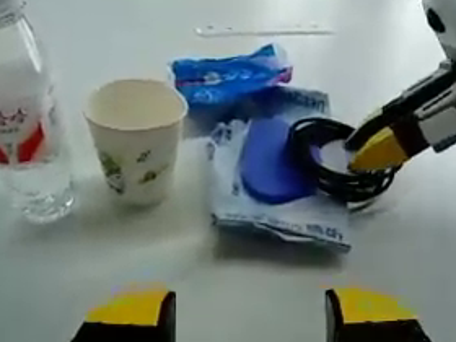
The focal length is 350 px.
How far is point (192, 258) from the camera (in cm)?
23.0
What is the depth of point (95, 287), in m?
0.20
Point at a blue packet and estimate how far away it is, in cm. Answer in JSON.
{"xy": [206, 80], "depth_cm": 36.6}
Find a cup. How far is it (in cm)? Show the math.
Position in the image: (134, 116)
Edges: (135, 80), (135, 204)
Size in pixels = 204 - 80 = 124 px
Physical size ≈ 9.4 cm
Depth = focal length · physical size / size in pixels = 350 · 9.4 / 124 = 26.5 cm
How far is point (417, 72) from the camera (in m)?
0.59
